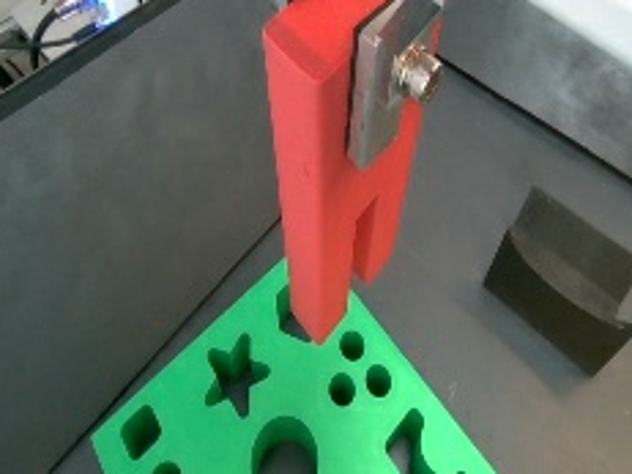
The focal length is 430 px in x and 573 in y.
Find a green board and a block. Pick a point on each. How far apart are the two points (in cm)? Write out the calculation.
Green board: at (195, 453), depth ≈ 33.4 cm
Block: at (573, 305), depth ≈ 39.3 cm
Gap across the image ≈ 34.2 cm
Depth gap = 39.3 - 33.4 = 5.9 cm
Distance = √(gap across the image² + depth gap²) = √(34.2² + 5.9²) = 34.7 cm
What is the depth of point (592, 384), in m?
0.412
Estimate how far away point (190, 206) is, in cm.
44.2
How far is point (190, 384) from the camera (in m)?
0.361
